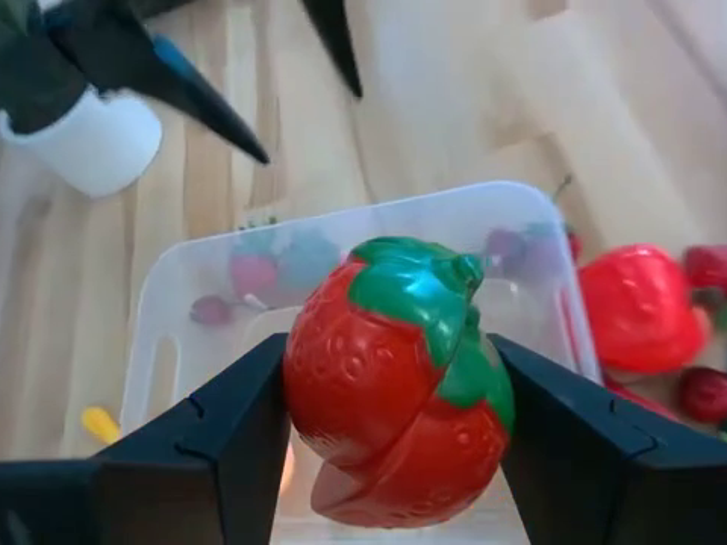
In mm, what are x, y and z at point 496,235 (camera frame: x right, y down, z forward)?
(65, -18, 243)

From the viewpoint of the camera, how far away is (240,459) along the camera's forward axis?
0.065 m

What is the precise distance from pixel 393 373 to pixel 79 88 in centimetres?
37.5

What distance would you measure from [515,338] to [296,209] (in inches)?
6.61

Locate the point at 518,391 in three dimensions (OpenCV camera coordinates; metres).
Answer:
(0.027, 0.021, 0.086)

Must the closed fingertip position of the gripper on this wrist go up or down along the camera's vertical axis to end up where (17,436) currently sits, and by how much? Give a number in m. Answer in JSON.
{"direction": "down", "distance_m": 0.094}

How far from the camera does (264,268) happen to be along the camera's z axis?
26.6cm

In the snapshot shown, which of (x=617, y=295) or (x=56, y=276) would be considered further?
(x=56, y=276)

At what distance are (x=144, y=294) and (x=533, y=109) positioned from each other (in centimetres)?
25.6

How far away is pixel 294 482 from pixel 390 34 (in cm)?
32.9

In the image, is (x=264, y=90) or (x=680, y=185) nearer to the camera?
(x=680, y=185)

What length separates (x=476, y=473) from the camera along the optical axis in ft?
0.260

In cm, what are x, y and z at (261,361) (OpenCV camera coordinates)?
(-1.8, 1.6, 8.8)

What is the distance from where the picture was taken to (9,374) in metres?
0.354

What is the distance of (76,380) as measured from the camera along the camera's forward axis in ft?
1.090

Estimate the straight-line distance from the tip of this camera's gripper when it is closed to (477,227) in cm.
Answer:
14.1

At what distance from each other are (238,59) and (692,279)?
382 millimetres

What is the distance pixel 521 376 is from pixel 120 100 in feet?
1.270

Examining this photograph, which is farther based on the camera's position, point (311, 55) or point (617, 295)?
point (311, 55)

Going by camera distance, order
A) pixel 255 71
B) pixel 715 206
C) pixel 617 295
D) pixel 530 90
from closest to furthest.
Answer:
pixel 617 295
pixel 715 206
pixel 530 90
pixel 255 71

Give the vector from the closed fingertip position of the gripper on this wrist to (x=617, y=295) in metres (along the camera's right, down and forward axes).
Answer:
(0.100, -0.008, 0.101)

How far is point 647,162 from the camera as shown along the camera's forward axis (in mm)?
278

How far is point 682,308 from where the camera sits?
0.201 meters

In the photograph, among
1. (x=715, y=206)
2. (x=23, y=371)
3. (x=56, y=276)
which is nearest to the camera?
(x=715, y=206)

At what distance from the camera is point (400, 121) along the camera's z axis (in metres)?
0.344

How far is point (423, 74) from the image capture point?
35.6cm

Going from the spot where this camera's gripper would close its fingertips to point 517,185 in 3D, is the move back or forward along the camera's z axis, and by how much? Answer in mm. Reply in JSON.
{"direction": "forward", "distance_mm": 94}
